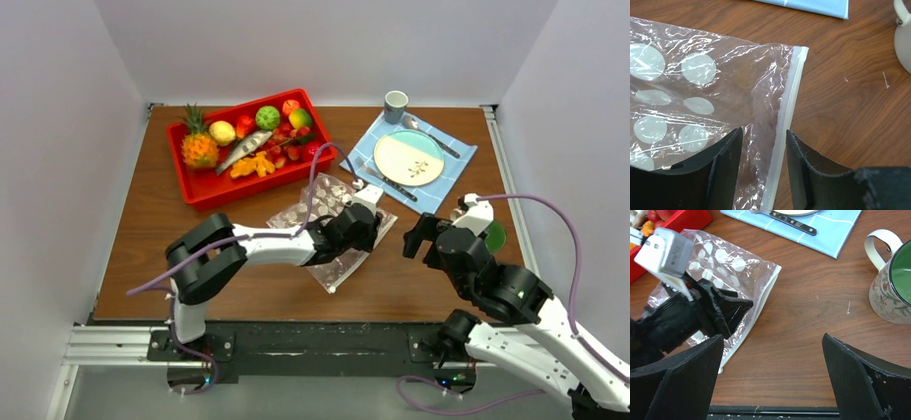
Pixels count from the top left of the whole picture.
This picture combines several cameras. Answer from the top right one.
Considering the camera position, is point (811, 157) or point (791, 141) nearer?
point (811, 157)

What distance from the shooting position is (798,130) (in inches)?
8.05

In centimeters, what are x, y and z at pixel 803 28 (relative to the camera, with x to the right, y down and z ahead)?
(3.9, -10.0, 21.9)

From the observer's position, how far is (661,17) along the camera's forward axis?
0.187 metres

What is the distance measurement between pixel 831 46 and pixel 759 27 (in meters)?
0.096

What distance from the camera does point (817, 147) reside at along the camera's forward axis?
8.15 inches

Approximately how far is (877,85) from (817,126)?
107 mm

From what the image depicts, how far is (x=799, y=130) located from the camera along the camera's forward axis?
8.07 inches

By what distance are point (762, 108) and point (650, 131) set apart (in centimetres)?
11.8

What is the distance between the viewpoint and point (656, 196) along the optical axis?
42 millimetres

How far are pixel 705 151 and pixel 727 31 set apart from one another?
15.5 cm

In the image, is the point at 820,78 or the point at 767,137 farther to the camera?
the point at 820,78

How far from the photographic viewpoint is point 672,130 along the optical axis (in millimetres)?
178

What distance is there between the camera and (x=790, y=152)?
11.4 centimetres

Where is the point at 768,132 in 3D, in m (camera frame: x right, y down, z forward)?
(-0.005, 0.030, 0.196)

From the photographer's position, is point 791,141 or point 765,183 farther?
point 765,183

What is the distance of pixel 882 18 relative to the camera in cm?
24.5
